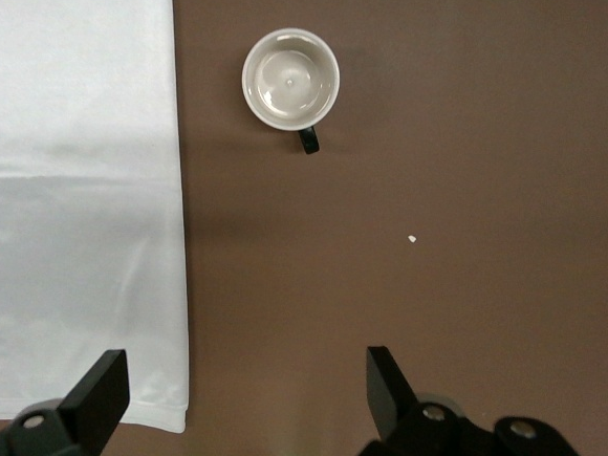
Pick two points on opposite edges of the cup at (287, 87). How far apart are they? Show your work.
Real size ≈ 10.3 cm
Opposite edges: (274, 127), (306, 31)
Apparent size = √((306 - 274)² + (127 - 31)²) = 101 px
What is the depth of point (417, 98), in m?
0.470
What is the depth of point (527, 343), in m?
0.548
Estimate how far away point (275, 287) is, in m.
0.539
